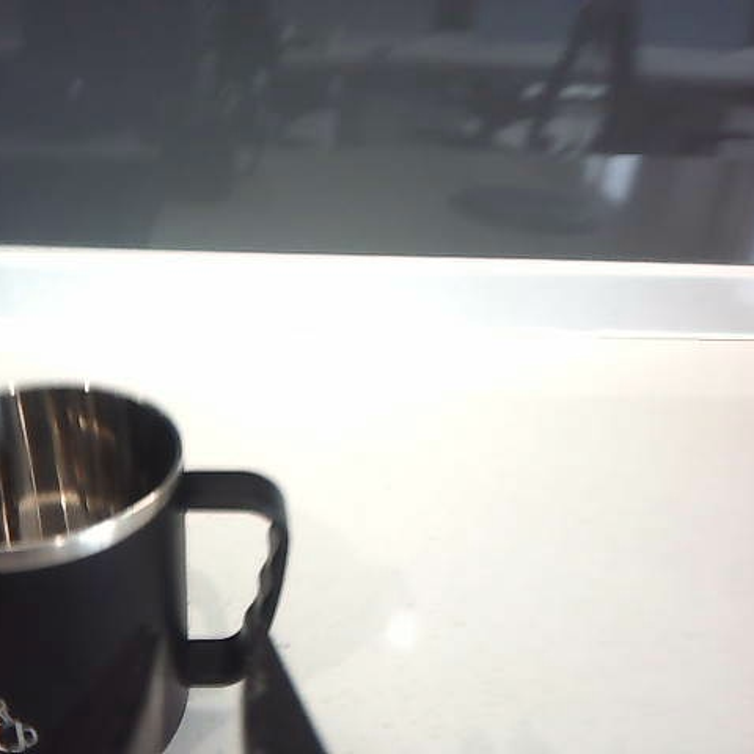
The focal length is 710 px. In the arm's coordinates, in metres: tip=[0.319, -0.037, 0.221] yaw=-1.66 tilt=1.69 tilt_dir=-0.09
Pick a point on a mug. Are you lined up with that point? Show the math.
Mug: at (33, 503)
Going straight down, the gripper lands: below the image
Offset right in the image: about -0.069 m
Offset up in the image: about 0.122 m
Image right, in the arm's axes = (cos(yaw), sin(yaw)) = (cos(-1.66), sin(-1.66)) = (-0.089, -0.996)
Image up, in the arm's axes = (-sin(yaw), cos(yaw)) = (0.996, -0.089)
Move = offset right * image right + offset up * image up = -0.069 * (-0.089, -0.996) + 0.122 * (0.996, -0.089) = (0.128, 0.058) m
New position = tip + move = (0.319, -0.037) + (0.128, 0.058) = (0.447, 0.021) m
Length of the move = sqrt(0.128^2 + 0.058^2) = 0.141 m
Lined up (within 0.02 m)? 0.141 >= 0.02, so no
